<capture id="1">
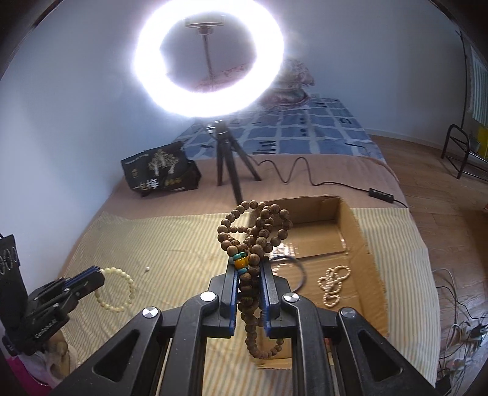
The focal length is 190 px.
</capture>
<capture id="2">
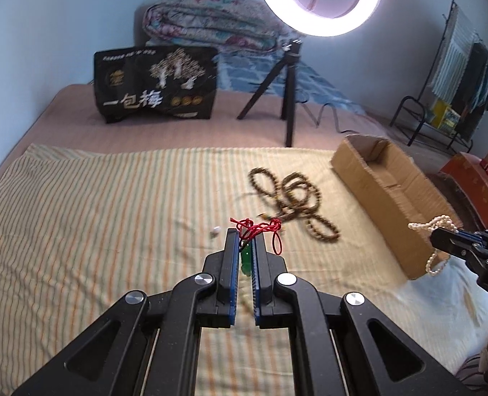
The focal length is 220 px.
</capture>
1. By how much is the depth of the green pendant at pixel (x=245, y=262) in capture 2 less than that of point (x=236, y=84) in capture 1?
15.3 cm.
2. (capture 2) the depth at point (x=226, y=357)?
~15.9 cm.
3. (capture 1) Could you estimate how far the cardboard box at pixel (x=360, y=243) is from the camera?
~24.7 cm.
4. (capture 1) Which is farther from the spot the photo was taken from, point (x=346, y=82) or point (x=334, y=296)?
Point (x=346, y=82).
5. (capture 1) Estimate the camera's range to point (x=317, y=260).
~29.2 cm.
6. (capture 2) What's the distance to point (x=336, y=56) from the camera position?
~143.5 cm.
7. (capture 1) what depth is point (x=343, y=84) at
~110.4 cm.
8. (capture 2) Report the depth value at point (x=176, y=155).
~31.7 cm.
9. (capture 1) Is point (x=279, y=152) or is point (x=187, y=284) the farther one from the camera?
Point (x=279, y=152).
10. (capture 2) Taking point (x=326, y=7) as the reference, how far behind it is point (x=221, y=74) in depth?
~43.2 cm.
